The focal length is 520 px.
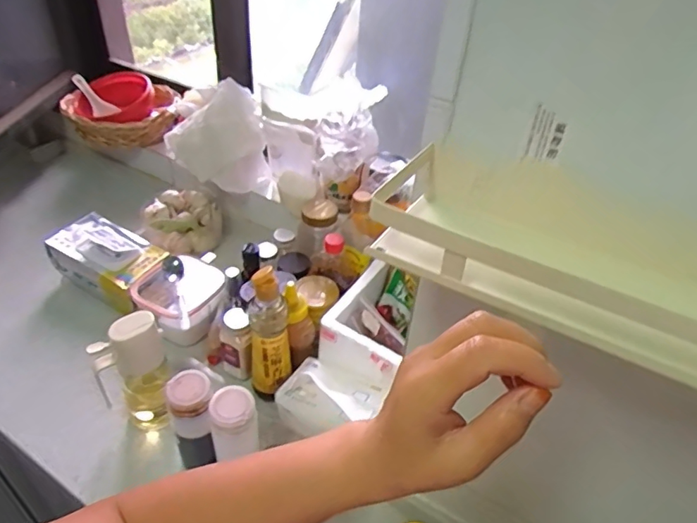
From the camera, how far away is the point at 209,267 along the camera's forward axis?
930mm

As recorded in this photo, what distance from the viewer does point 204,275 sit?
923mm

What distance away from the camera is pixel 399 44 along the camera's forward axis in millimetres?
942

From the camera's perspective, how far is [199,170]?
1066 mm

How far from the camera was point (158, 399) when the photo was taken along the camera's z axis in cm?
75.9

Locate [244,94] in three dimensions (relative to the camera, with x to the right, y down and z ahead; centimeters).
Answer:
(-21.0, -33.6, 103.5)

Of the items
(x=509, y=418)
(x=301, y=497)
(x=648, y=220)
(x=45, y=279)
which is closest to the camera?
(x=509, y=418)

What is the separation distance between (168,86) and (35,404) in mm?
853

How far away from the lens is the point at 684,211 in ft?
1.24

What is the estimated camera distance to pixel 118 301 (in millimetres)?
908

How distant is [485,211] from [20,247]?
3.403 ft

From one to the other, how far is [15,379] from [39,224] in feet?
1.36

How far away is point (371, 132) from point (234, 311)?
15.03 inches

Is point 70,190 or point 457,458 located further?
point 70,190

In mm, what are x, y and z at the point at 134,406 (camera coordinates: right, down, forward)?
(-328, 222, 783)

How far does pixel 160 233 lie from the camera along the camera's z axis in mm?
1046

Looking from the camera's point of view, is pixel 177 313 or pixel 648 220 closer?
pixel 648 220

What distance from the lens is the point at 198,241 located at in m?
1.07

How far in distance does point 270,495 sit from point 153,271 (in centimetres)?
66.8

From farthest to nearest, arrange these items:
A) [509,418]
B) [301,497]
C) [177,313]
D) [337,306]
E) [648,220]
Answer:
[177,313], [337,306], [648,220], [301,497], [509,418]

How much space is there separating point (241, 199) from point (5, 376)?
541mm

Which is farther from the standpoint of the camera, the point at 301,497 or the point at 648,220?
the point at 648,220

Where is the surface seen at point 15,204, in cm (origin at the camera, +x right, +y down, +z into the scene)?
(-75.3, -12.8, 114.6)
